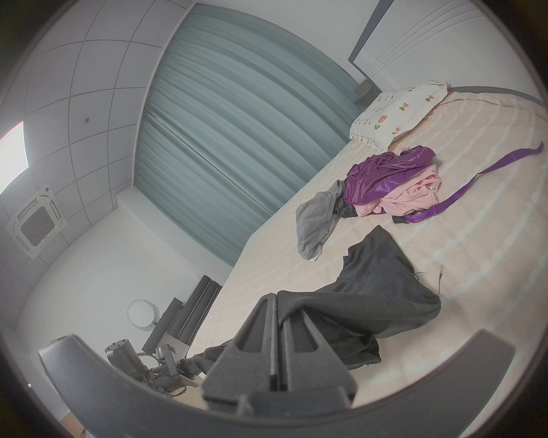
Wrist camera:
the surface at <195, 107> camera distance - 1.36 m.
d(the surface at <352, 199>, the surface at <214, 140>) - 1.72 m.
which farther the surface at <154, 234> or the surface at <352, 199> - The surface at <154, 234>.
